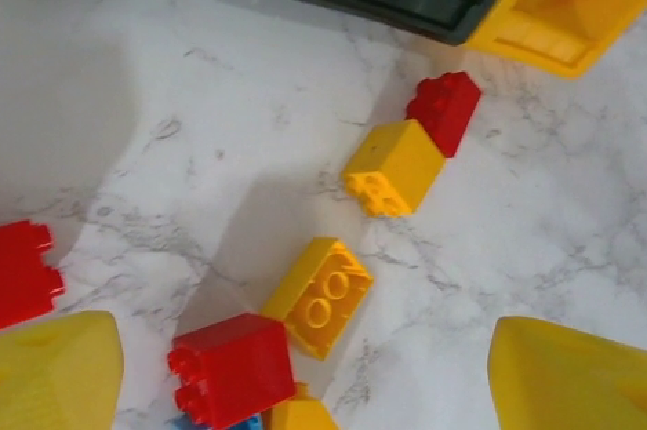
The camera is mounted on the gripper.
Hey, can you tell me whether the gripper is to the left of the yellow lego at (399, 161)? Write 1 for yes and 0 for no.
1

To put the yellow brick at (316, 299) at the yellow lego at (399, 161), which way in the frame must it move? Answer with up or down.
Up.

